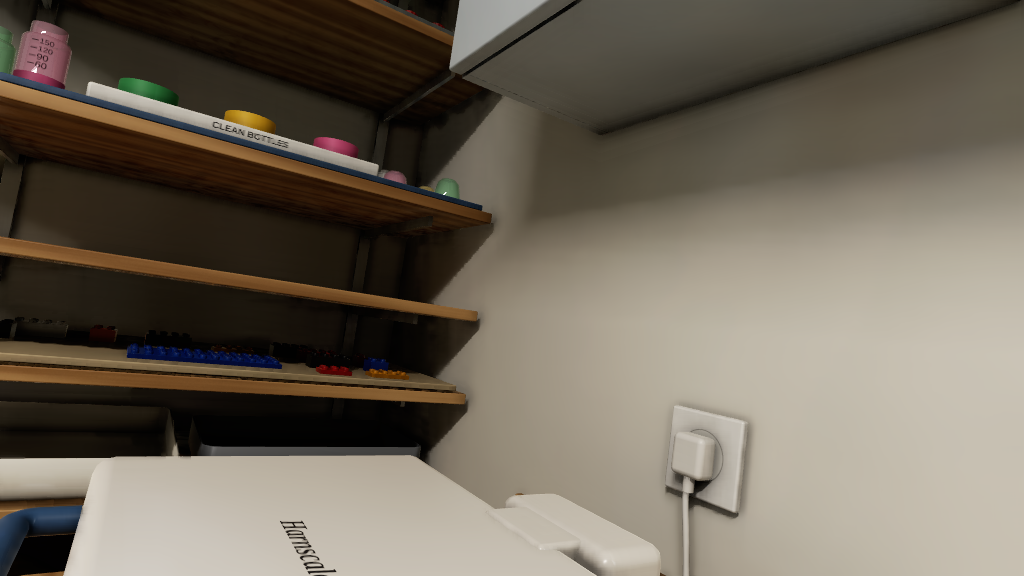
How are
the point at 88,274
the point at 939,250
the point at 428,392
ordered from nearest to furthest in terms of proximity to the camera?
the point at 939,250 < the point at 428,392 < the point at 88,274

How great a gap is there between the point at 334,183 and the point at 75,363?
386 mm

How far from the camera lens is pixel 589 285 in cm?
74.5

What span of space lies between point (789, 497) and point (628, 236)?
1.114 feet

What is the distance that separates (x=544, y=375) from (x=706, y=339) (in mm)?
275

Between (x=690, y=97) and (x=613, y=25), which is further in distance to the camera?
(x=690, y=97)

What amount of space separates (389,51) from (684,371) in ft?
2.409

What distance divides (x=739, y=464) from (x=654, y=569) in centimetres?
15.2

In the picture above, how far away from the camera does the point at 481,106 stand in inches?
43.20

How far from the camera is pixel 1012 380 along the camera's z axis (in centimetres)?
37.3

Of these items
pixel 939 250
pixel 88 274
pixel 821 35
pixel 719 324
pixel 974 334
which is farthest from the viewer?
pixel 88 274

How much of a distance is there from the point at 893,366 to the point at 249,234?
109.3 cm

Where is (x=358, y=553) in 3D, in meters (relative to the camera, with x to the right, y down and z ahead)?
(-0.095, 0.165, 0.348)

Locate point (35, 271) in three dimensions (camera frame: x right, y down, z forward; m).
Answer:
(-0.808, -0.028, 0.949)

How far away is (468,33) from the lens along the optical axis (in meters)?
0.614

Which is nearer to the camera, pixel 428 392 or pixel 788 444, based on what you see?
pixel 788 444

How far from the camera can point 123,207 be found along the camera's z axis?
1.014 meters

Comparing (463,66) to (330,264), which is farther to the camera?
(330,264)

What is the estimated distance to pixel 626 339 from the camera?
2.208 ft

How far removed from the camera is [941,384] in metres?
0.405

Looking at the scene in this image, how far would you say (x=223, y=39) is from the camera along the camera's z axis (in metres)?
1.008

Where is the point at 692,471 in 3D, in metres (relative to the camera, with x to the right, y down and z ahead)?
(0.169, 0.172, 0.525)

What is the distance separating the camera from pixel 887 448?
427 mm
